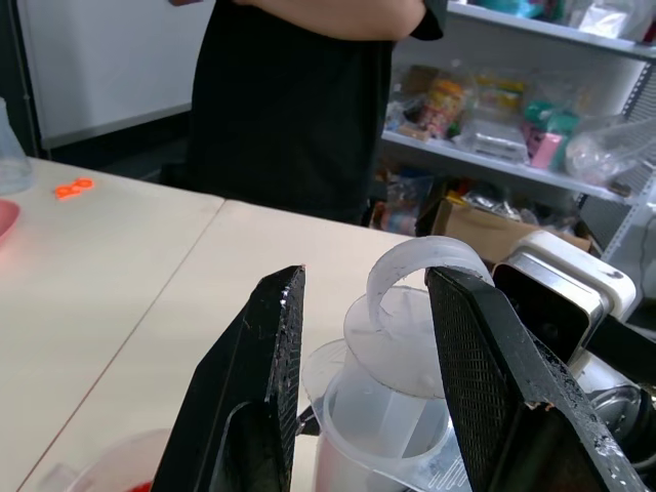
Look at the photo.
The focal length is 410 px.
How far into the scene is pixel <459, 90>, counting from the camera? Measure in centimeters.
152.6 centimeters from the camera.
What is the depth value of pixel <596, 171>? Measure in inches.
Around 56.0 inches.
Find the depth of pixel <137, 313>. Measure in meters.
It's about 0.447 meters away.
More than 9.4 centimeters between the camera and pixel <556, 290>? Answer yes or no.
Yes
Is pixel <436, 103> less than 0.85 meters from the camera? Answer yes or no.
No
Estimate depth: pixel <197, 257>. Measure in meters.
Around 0.557 meters.
